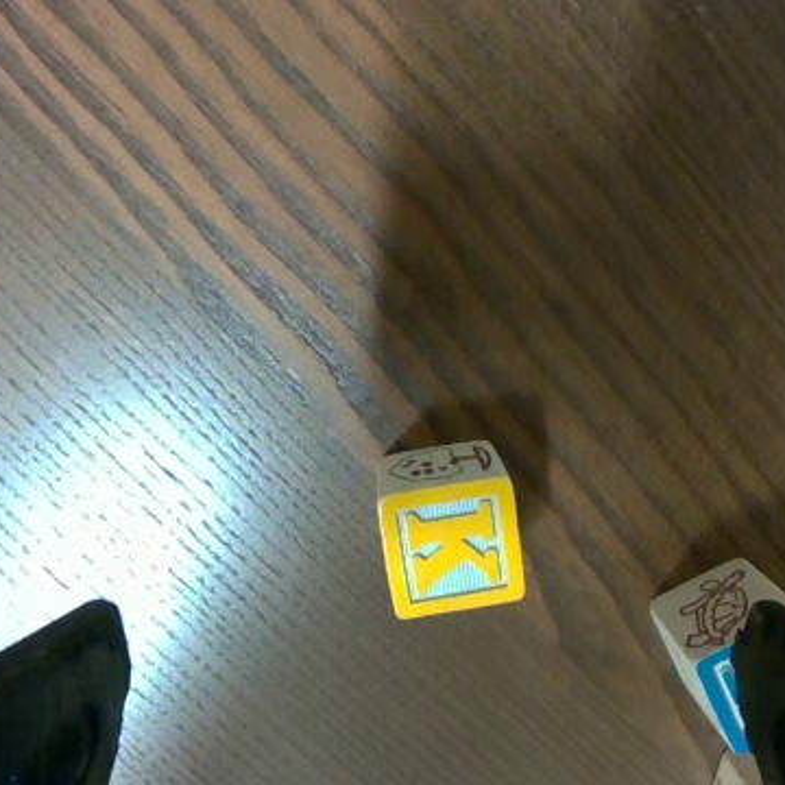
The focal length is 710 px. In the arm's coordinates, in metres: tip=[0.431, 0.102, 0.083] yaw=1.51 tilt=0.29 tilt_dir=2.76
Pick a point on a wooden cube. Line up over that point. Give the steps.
Wooden cube: pixel (448, 509)
Going straight down, the gripper lands at: (395, 500)
Error right in the image ≈ 0.011 m
Error up in the image ≈ -0.001 m
Image right, in the arm's axes = (cos(yaw), sin(yaw)) = (cos(1.51), sin(1.51)) = (0.061, 0.998)
Image up, in the arm's axes = (-sin(yaw), cos(yaw)) = (-0.998, 0.061)
Move = error right * image right + error up * image up = 0.011 * (0.061, 0.998) + (-0.001) * (-0.998, 0.061) = (0.002, 0.011) m
Goal = tip + move = (0.431, 0.102) + (0.002, 0.011) = (0.433, 0.113) m
Length of the move = sqrt(0.002^2 + 0.011^2) = 0.011 m
Lined up before the move (within 0.02 m)? 0.011 < 0.02, so yes
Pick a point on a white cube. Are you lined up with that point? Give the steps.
White cube: pixel (698, 611)
Going straight down, the gripper lands at: (395, 500)
Error right in the image ≈ 0.080 m
Error up in the image ≈ -0.037 m
Image right, in the arm's axes = (cos(yaw), sin(yaw)) = (cos(1.51), sin(1.51)) = (0.061, 0.998)
Image up, in the arm's axes = (-sin(yaw), cos(yaw)) = (-0.998, 0.061)
Move = error right * image right + error up * image up = 0.080 * (0.061, 0.998) + (-0.037) * (-0.998, 0.061) = (0.042, 0.078) m
Goal = tip + move = (0.431, 0.102) + (0.042, 0.078) = (0.473, 0.180) m
Length of the move = sqrt(0.042^2 + 0.078^2) = 0.089 m
Lined up (within 0.02 m)? 0.089 >= 0.02, so no
